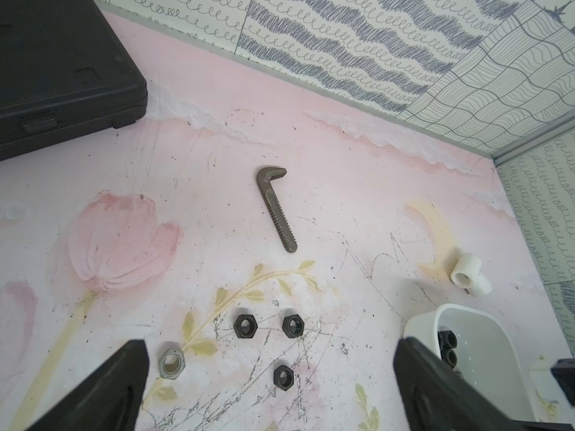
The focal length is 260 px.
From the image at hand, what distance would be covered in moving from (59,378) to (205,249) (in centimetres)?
18.3

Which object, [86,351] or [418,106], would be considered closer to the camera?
[86,351]

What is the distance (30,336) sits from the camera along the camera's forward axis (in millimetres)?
247

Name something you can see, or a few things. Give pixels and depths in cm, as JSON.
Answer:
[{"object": "black case", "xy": [2, 77], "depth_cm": 25.1}, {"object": "tulip desktop", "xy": [348, 157], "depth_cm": 54.9}]

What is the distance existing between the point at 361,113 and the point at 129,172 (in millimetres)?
512

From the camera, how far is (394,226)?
1.744ft

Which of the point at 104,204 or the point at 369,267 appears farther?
the point at 369,267

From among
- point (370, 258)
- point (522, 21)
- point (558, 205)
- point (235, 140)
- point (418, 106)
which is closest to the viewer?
point (235, 140)

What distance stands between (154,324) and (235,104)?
35.5 centimetres

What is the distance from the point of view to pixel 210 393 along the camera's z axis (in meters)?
0.296

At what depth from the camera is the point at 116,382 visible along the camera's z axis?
7.5cm

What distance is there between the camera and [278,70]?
56.2 cm

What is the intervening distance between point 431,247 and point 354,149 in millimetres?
245

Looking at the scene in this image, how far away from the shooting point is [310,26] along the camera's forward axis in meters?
0.495

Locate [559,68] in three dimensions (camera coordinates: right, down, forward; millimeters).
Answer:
(596, -304, 602)

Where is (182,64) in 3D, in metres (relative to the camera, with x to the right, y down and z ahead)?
(-0.187, -0.251, 0.450)

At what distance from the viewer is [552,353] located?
593 mm

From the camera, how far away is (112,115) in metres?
0.327
